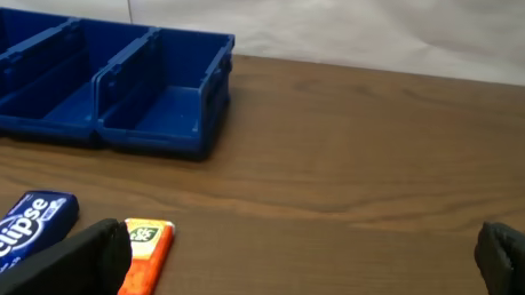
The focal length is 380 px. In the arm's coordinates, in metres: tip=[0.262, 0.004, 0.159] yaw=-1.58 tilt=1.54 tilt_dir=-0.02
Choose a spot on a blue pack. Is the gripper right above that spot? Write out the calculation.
Blue pack: pixel (15, 234)
Going straight down, the gripper lands: below the picture
Offset right in the picture ≈ -0.184 m
Offset up in the picture ≈ 0.099 m
Picture right, in the arm's axes = (cos(yaw), sin(yaw)) = (cos(-1.58), sin(-1.58)) = (-0.009, -1.000)
Picture up, in the arm's axes = (-sin(yaw), cos(yaw)) = (1.000, -0.009)
Move = offset right × picture right + offset up × picture up = -0.184 × (-0.009, -1.000) + 0.099 × (1.000, -0.009) = (0.101, 0.183) m
Target = tip + move = (0.262, 0.004) + (0.101, 0.183) = (0.363, 0.187) m
Distance to move = √(0.101² + 0.183²) = 0.209 m
Lined up (within 0.02 m)? 0.209 ≥ 0.02, so no
